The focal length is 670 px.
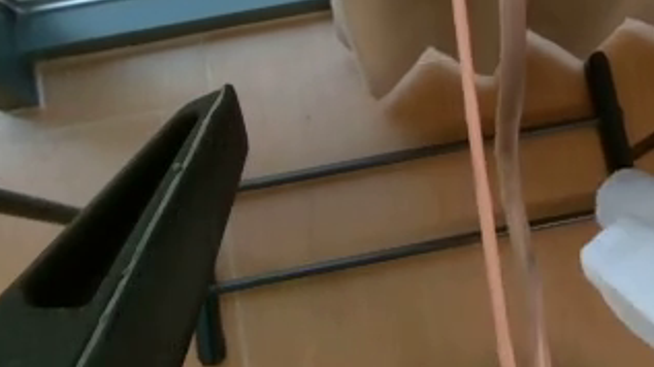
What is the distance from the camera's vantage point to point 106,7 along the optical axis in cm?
131.5

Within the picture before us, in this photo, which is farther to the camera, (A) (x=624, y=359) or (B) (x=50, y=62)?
(B) (x=50, y=62)

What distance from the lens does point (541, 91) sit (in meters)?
1.206

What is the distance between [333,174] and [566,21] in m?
0.489

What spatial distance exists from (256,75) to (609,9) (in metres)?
0.652

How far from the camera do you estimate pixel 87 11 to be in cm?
132.0

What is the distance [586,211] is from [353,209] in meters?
0.414

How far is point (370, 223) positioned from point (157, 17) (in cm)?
54.5

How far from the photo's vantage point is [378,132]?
48.91 inches

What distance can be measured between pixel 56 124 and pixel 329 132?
503 mm

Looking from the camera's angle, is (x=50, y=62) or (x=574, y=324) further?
(x=50, y=62)

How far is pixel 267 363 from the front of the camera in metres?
1.197

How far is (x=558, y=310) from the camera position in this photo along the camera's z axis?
1134 millimetres

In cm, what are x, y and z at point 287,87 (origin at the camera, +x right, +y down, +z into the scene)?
(-6.9, -18.1, 128.6)

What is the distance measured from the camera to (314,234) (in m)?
1.226

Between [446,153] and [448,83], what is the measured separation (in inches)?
5.28

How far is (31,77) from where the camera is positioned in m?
1.348

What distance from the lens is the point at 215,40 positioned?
1.326 m

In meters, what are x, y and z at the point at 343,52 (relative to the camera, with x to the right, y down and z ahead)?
(0.033, -0.249, 1.282)

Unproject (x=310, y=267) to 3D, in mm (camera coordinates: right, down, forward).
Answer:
(-24, 142, 1204)
